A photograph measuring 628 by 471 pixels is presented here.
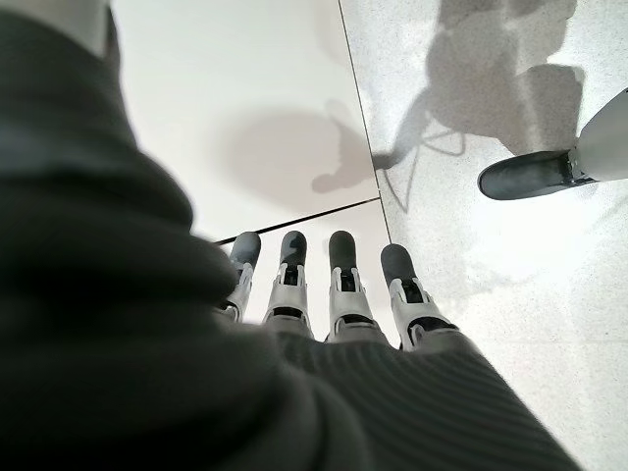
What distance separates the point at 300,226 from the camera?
0.827 ft

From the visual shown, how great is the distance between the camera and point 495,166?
0.418 m

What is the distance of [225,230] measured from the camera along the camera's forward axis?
0.181 meters

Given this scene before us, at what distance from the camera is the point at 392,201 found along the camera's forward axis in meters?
0.496

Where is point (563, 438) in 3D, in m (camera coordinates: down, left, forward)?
(0.308, -0.427, 0.433)

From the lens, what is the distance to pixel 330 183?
311 millimetres

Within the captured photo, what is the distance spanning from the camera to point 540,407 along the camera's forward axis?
1.453 ft

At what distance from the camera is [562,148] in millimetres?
384

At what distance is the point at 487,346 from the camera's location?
1.527ft

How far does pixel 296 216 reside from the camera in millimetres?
250
